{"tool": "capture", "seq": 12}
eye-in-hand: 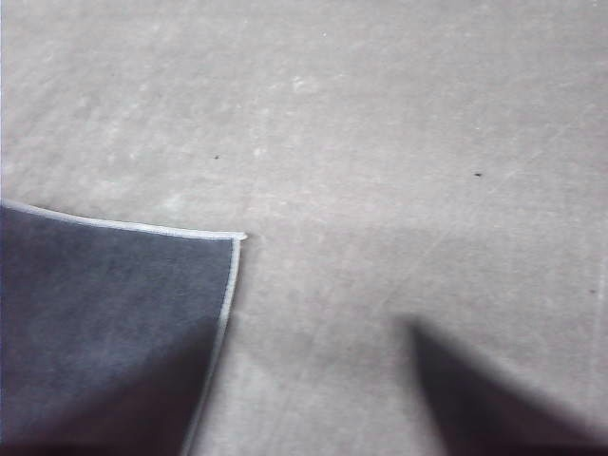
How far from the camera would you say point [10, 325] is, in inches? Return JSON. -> {"estimate_in": 13.1}
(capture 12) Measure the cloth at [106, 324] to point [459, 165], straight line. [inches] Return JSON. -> {"estimate_in": 11.8}
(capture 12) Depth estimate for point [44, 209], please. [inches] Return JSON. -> {"estimate_in": 15.3}
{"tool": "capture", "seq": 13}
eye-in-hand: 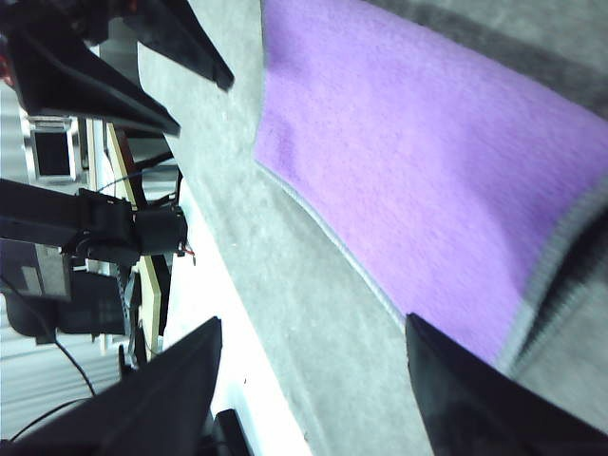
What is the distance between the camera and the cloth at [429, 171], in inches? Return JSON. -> {"estimate_in": 7.0}
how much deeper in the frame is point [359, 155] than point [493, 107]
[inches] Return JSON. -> {"estimate_in": 3.0}
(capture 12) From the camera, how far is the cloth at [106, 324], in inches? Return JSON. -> {"estimate_in": 12.6}
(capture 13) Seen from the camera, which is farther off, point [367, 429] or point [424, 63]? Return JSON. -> {"estimate": "point [367, 429]"}
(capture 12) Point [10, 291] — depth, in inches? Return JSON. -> {"estimate_in": 13.7}
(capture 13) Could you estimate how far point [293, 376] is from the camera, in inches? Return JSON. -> {"estimate_in": 13.1}
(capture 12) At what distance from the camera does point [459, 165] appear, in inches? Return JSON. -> {"estimate_in": 13.7}
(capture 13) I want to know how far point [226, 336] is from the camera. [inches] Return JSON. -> {"estimate_in": 18.9}
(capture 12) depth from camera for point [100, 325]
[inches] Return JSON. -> {"estimate_in": 12.6}
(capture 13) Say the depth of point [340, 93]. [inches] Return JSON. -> {"estimate_in": 8.8}
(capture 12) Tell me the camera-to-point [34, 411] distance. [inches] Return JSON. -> {"estimate_in": 11.6}
